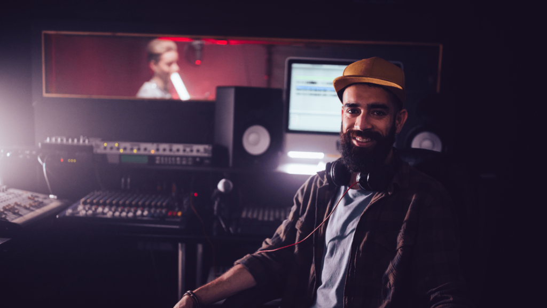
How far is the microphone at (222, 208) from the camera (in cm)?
147.2
